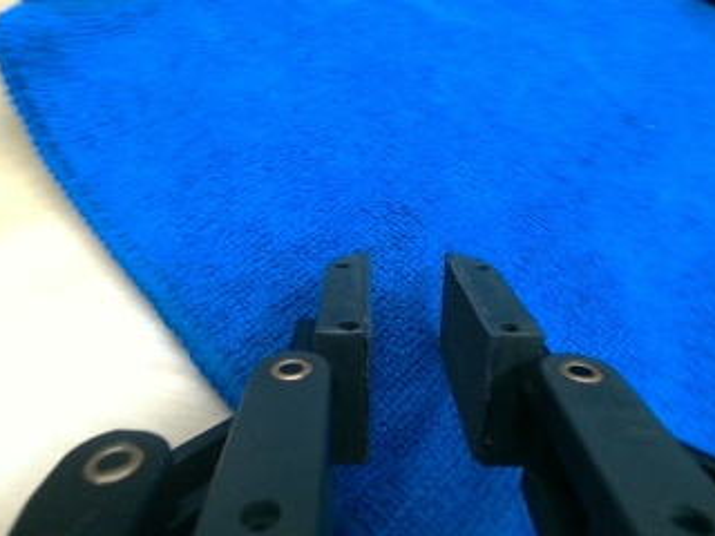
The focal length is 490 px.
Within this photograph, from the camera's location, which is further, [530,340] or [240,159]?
[240,159]

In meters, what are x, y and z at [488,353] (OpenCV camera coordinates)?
(0.021, 0.014, 0.078)

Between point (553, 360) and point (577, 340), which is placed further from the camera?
point (577, 340)

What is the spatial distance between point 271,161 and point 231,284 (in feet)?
0.172

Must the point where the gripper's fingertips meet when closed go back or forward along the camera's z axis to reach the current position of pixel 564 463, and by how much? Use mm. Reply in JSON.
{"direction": "back", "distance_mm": 51}

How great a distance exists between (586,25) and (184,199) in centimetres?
20.4

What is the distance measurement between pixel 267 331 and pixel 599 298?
0.111 m

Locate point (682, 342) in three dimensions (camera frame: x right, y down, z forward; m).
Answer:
(0.104, 0.024, 0.153)

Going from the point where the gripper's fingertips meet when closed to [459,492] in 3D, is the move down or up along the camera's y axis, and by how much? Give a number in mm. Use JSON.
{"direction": "down", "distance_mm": 43}

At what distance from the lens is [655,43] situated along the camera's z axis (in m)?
0.231

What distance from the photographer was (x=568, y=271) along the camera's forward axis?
168 millimetres

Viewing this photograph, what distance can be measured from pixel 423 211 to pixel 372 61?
7.5cm

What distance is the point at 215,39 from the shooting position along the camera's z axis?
19.6 centimetres

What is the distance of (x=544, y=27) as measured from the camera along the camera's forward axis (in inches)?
8.92

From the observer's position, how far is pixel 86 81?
0.591 feet

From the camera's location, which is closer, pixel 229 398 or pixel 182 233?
pixel 229 398

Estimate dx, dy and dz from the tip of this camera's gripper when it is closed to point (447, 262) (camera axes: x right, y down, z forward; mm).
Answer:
(10, -9, -3)

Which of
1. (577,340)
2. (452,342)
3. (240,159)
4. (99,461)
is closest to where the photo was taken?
(99,461)

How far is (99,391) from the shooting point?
12.9 cm

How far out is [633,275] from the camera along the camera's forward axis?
17.0cm

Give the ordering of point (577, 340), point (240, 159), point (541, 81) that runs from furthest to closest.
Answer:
point (541, 81), point (240, 159), point (577, 340)

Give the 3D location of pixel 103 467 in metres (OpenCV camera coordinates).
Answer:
(-0.032, 0.026, 0.062)

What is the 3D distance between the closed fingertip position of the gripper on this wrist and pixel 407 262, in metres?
0.049

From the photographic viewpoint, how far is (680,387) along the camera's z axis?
13.7cm

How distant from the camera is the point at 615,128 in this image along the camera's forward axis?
20.1 cm

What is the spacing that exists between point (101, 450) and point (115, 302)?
8.8cm
